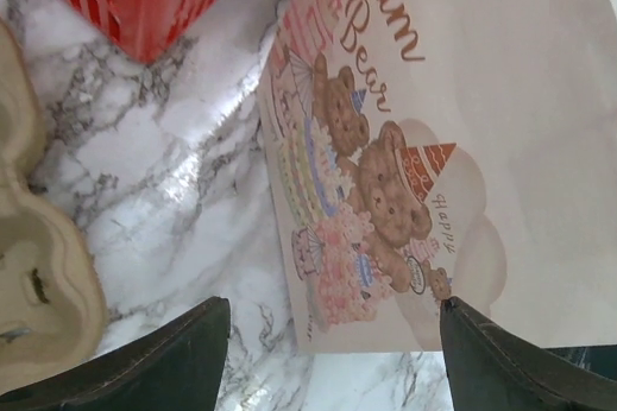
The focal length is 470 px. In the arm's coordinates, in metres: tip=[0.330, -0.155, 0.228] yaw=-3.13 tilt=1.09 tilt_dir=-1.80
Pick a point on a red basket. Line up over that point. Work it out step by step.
Red basket: pixel (142, 1)
Going straight down, the gripper lands at: (223, 320)
Offset right in the image ≈ -0.066 m
Offset up in the image ≈ 0.162 m
Image right, in the arm's axes = (cos(yaw), sin(yaw)) = (cos(-3.13), sin(-3.13)) = (-1.000, -0.012)
Image up, in the arm's axes = (-sin(yaw), cos(yaw)) = (0.012, -1.000)
Move = offset right × image right + offset up × image up = -0.066 × (-1.000, -0.012) + 0.162 × (0.012, -1.000) = (0.068, -0.161) m
Target = tip + move = (0.330, -0.155) + (0.068, -0.161) = (0.398, -0.316) m
Length of the move = √(0.068² + (-0.161)²) = 0.175 m
Lined up before moving (within 0.02 m)? 0.175 ≥ 0.02, so no
